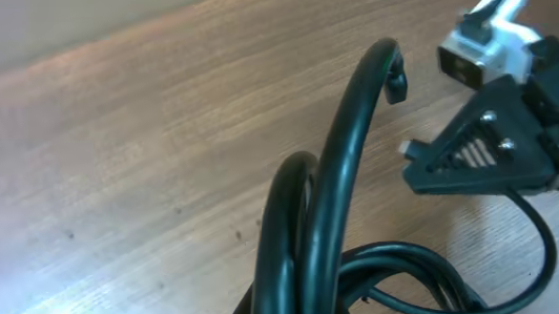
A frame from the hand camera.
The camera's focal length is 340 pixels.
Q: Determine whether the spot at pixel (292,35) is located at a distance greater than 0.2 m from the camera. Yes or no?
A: yes
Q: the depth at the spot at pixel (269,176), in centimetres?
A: 31.2 cm, roughly.
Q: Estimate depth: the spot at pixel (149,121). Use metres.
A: The spot at pixel (149,121) sits about 0.338 m away.
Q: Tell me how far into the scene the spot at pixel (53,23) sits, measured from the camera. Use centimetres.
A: 34.9 cm, roughly.
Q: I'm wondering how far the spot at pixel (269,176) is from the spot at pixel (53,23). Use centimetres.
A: Roughly 26.6 cm in a straight line.
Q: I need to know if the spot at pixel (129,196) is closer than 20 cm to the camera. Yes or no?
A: no
